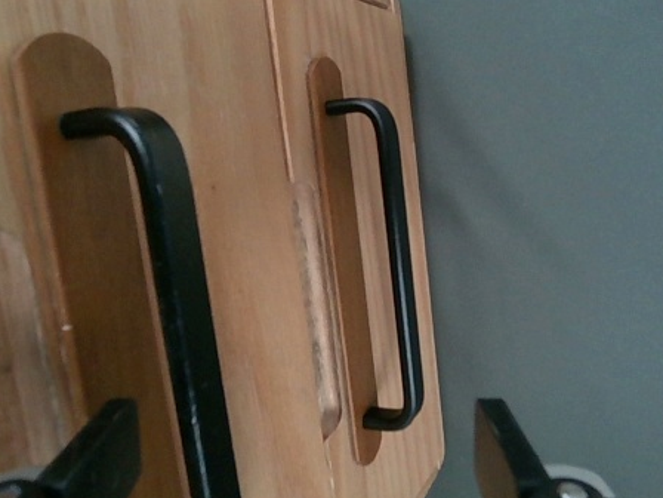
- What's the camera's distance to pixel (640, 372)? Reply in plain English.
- It's 14.3 in away.
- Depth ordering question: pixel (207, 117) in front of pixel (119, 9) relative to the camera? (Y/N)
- N
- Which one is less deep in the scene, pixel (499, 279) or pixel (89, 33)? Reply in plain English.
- Pixel (89, 33) sits closer.
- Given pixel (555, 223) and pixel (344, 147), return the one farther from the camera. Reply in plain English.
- That's pixel (555, 223).
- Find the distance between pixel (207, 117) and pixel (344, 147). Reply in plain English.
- I get 4.0 in.
